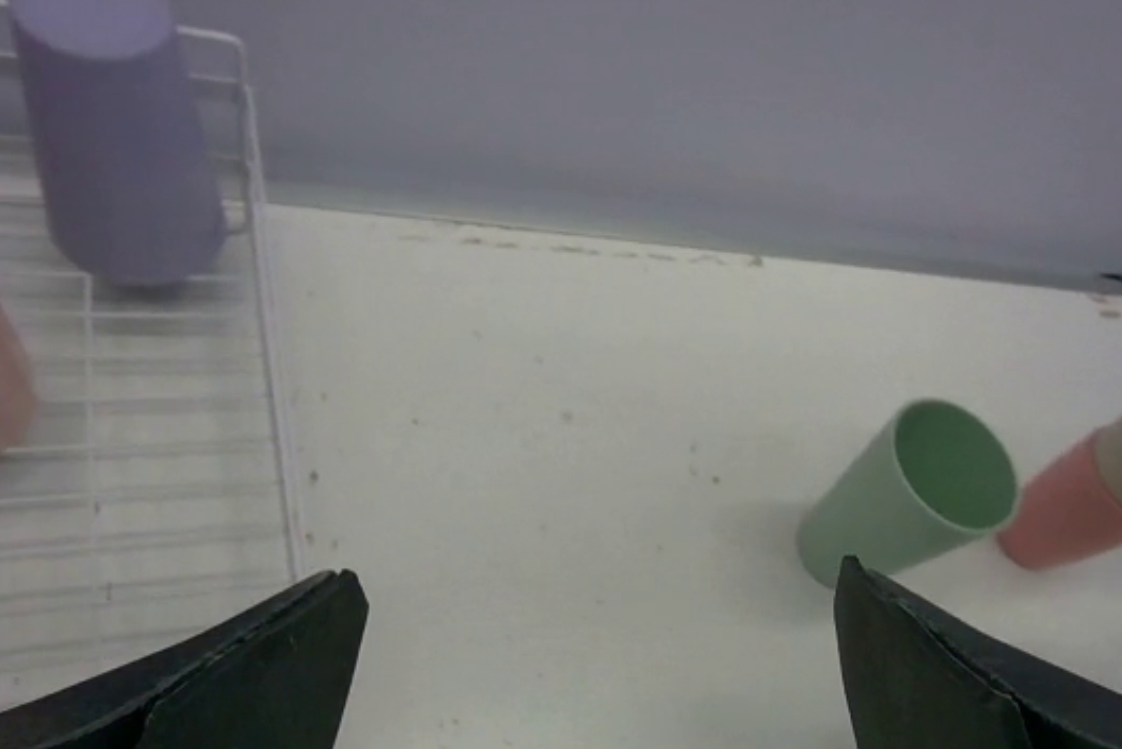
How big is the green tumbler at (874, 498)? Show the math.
Physical size ≈ 13.3 cm
Endpoints: (800, 529), (1003, 446)
Size in the image = sqrt((1003 - 800)^2 + (529 - 446)^2) = 219 px
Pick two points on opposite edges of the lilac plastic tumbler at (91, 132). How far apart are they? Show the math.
Physical size ≈ 7.0 cm
Endpoints: (34, 144), (195, 113)
Size in the image = sqrt((195 - 34)^2 + (144 - 113)^2) = 164 px
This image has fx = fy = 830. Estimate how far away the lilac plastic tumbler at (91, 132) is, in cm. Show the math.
Depth = focal length * physical size / size in the image = 830 * 7.0 / 164 = 35.4 cm
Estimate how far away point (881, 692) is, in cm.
12.1
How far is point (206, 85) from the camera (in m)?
0.441
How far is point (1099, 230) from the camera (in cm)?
80.3
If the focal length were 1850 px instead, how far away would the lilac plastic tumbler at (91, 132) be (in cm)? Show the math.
Depth = focal length * physical size / size in the image = 1850 * 7.0 / 164 = 79.0 cm
